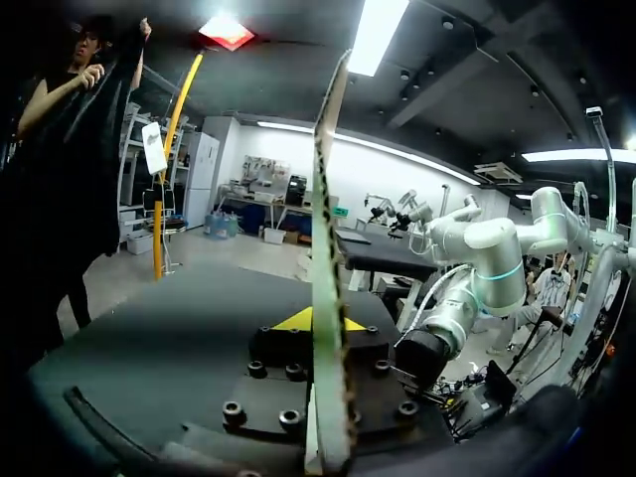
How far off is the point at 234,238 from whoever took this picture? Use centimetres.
379.0 centimetres
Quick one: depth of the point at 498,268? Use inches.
10.7 inches
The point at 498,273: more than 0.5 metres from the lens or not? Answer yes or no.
no
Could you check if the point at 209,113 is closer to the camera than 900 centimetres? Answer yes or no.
yes
